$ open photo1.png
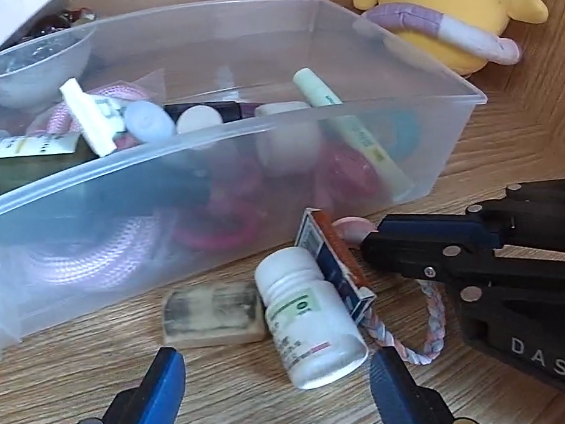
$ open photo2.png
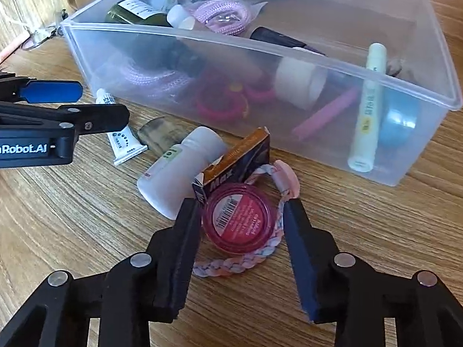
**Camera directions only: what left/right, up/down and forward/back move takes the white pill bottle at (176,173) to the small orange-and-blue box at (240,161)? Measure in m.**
right: 0.032, up: 0.005, forward: 0.005

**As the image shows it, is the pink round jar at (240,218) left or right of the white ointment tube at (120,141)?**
right

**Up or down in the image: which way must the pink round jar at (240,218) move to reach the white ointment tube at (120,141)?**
up

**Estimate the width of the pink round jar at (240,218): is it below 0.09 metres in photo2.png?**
Yes

